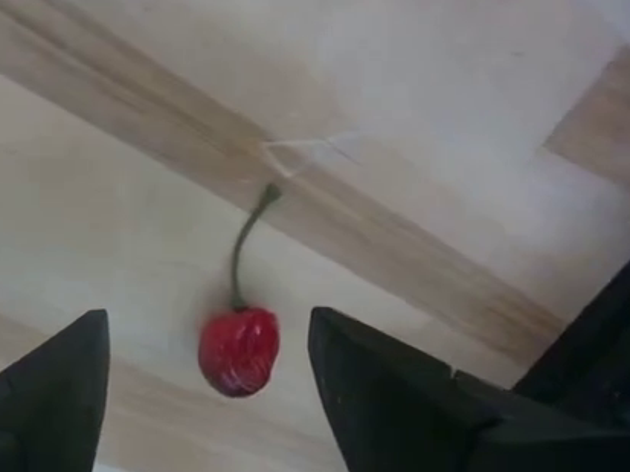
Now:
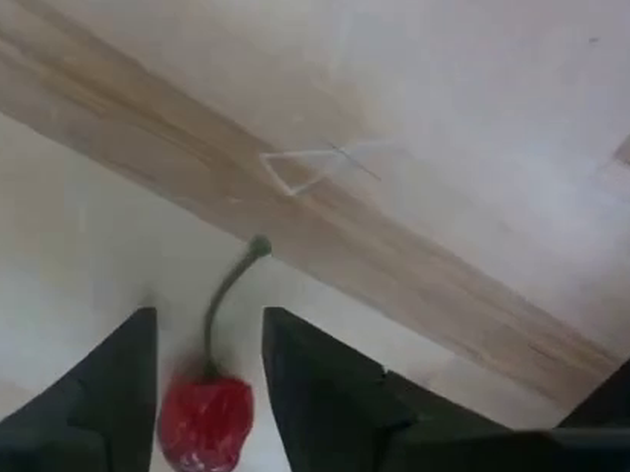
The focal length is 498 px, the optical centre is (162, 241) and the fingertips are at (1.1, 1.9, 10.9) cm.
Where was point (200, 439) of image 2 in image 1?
[235, 359]
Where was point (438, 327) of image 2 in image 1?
[415, 294]
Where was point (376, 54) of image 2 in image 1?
[350, 64]
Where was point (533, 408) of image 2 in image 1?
[498, 365]
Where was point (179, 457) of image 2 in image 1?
[219, 377]
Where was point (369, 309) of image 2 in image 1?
[357, 276]
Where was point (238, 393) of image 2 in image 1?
[265, 321]
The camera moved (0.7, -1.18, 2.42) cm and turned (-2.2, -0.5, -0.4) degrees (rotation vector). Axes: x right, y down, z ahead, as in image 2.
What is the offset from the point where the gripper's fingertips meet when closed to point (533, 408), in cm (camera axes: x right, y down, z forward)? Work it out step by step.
Same point in image 1: (498, 365)
Lens distortion: small
Without the rotation = (498, 365) rotated by (2.2, 0.5, 0.4) degrees = (501, 348)
Shift in y = 348 - 408 = -60 px
Pixels from centre = 348 - 241 = 107 px
Depth = (focal length * move down - pixels from centre * move ahead) / shift = (498 * (-1.18) - 107 * 2.42) / (-60) = (-587.64 - 258.94) / (-60) = -846.58 / (-60) = 14.1 cm
Right of the camera = (x - centre x) * depth / focal length = (533 - 162) * 14.1 / 498 = 10.5 cm
Down from the camera = (y - centre y) * depth / focal length = (408 - 241) * 14.1 / 498 = 4.7 cm
From the fingertips = (right, down, depth) - fingertips = (10.5, 4.7, 14.1) - (1.1, 1.9, 10.9) = (9.4, 2.8, 3.2) cm
Would the fingertips close on that exact spot? no
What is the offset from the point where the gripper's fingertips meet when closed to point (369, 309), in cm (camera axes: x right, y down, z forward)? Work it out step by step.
Same point in image 1: (357, 276)
Lens distortion: small
Without the rotation = (357, 276) rotated by (2.2, 0.5, 0.4) degrees = (361, 258)
Shift in y = 258 - 309 = -51 px
Pixels from centre = 258 - 241 = 17 px
Depth = (focal length * move down - pixels from centre * move ahead) / shift = (498 * (-1.18) - 17 * 2.42) / (-51) = (-587.64 - 41.14) / (-51) = -628.78 / (-51) = 12.3 cm
Right of the camera = (x - centre x) * depth / focal length = (369 - 162) * 12.3 / 498 = 5.1 cm
Down from the camera = (y - centre y) * depth / focal length = (309 - 241) * 12.3 / 498 = 1.7 cm
From the fingertips = (right, down, depth) - fingertips = (5.1, 1.7, 12.3) - (1.1, 1.9, 10.9) = (4.0, -0.2, 1.4) cm
Would the fingertips close on that exact spot? maybe
